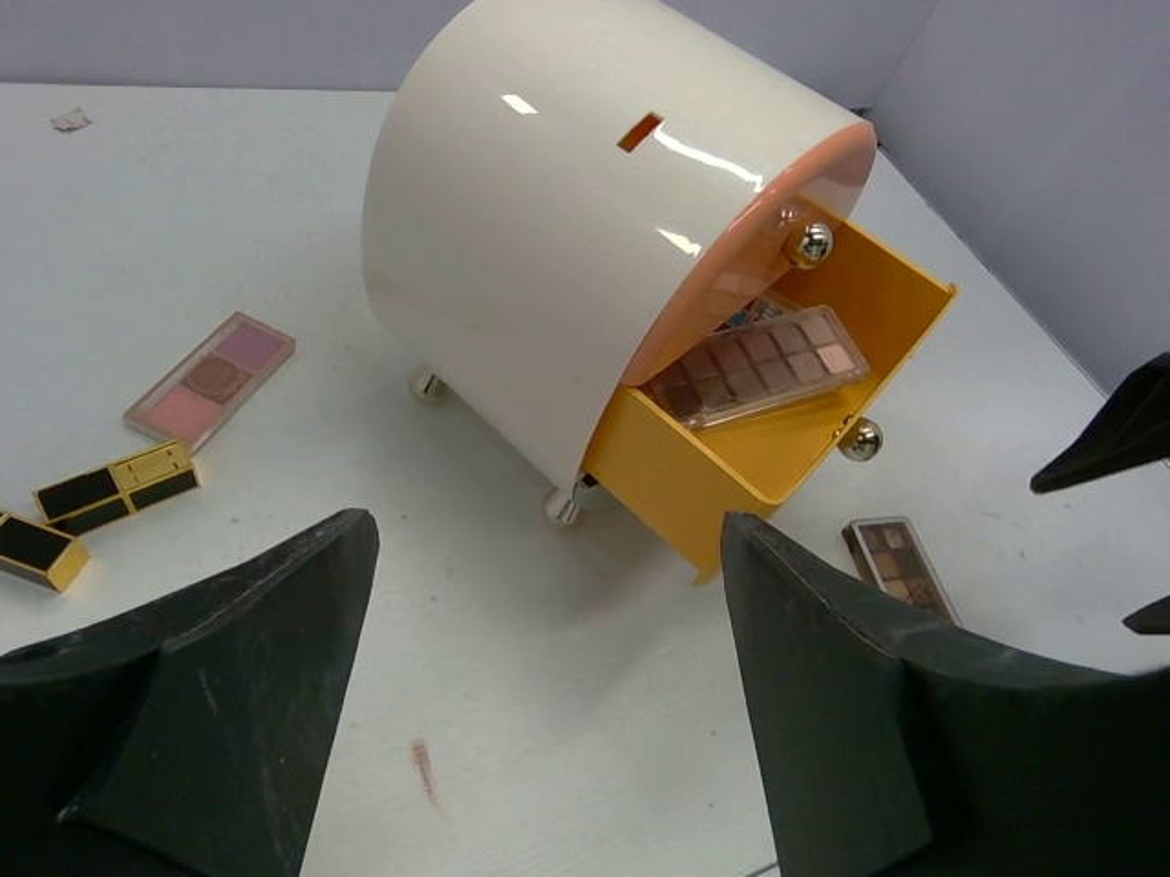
Can you tell how far the cream cylinder is from the camera in m?
Answer:
0.292 meters
Give me a length estimate for the pink palette near (229,366). In m, please.
Answer:
0.105 meters
distance camera the shiny metallic ball knob near (807,247)
In m, please.
Answer:
0.326 meters
Estimate the camera's range to the pink palette near (229,366). In m, please.
Answer:
0.459 meters
Estimate depth: the rose-gold eyeshadow palette near (770,364). In m, please.
Answer:
0.415 meters
